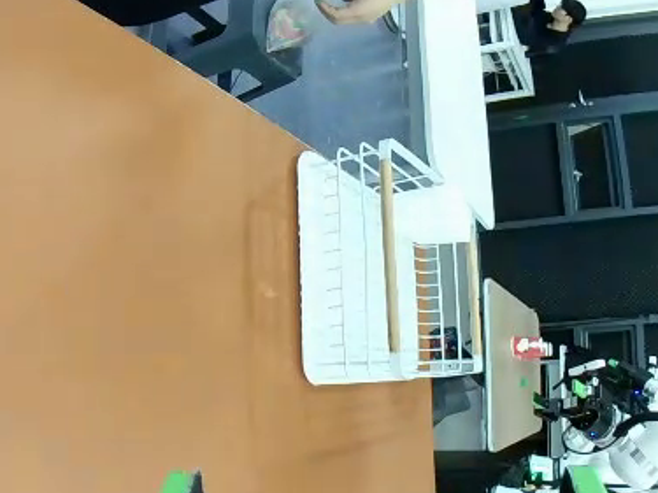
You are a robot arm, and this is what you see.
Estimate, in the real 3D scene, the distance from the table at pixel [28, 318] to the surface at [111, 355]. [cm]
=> 9.1 centimetres
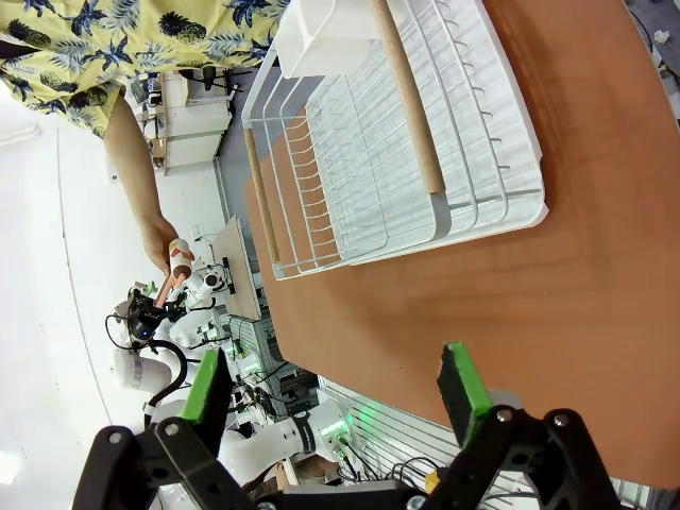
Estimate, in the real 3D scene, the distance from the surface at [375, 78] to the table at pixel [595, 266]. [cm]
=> 38.3 centimetres
